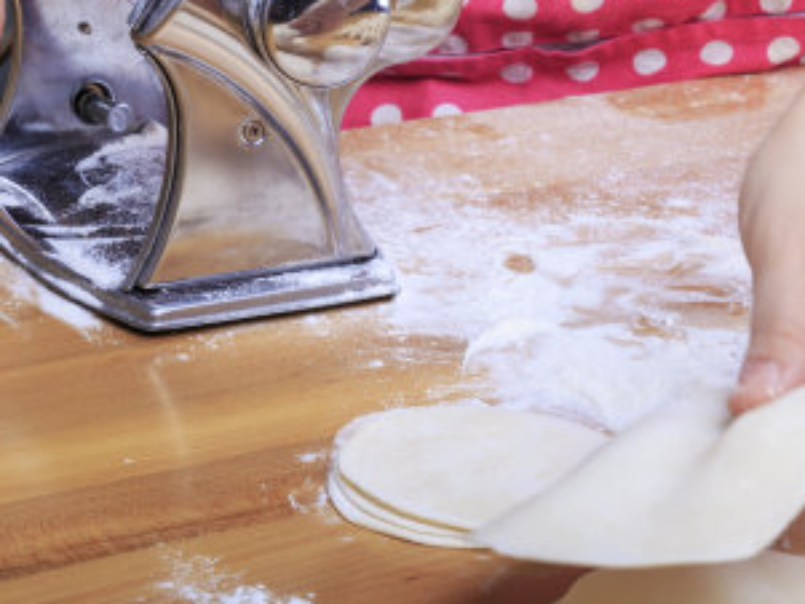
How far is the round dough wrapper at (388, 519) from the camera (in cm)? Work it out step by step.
Edges: (325, 485), (473, 548)
Actual size ~ 6.8 cm
Size in the image = sqrt((473 - 325)**2 + (548 - 485)**2) = 161 px
Focal length ~ 1790 px
Distance from the camera = focal length * actual size / size in the image = 1790 * 6.8 / 161 = 75.6 cm
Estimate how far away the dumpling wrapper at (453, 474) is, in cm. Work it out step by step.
Edges: (337, 434), (570, 470)
Actual size ~ 10.5 cm
Size in the image = sqrt((570 - 337)**2 + (470 - 434)**2) = 236 px
Distance from the camera = focal length * actual size / size in the image = 1790 * 10.5 / 236 = 79.6 cm
